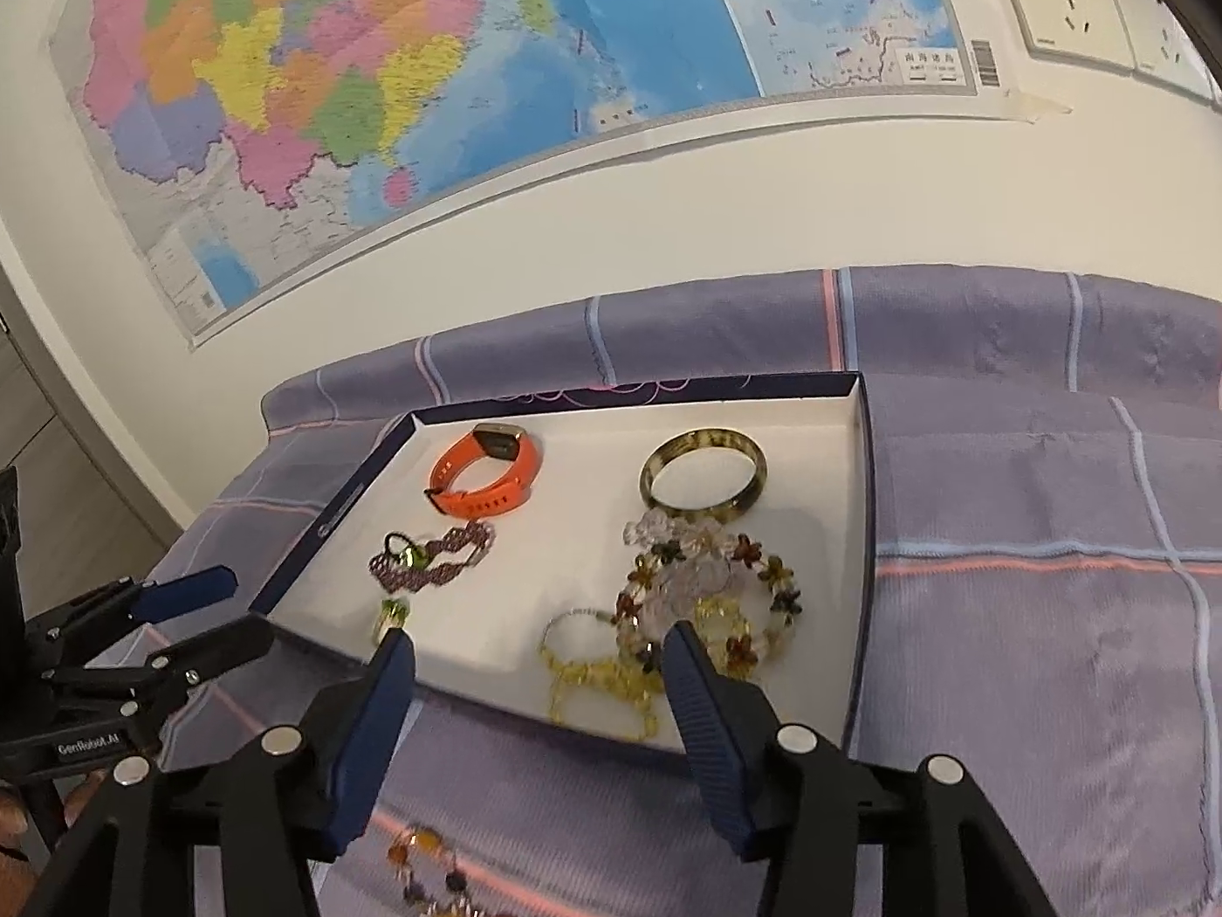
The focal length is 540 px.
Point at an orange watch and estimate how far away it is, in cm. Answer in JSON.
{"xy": [505, 443], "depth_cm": 31.4}
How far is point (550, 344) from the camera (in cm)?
38.4
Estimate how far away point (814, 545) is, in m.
0.195
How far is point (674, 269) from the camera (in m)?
0.324
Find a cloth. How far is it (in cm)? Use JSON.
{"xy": [980, 383], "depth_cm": 19.9}
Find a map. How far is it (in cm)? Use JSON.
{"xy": [418, 57], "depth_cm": 26.6}
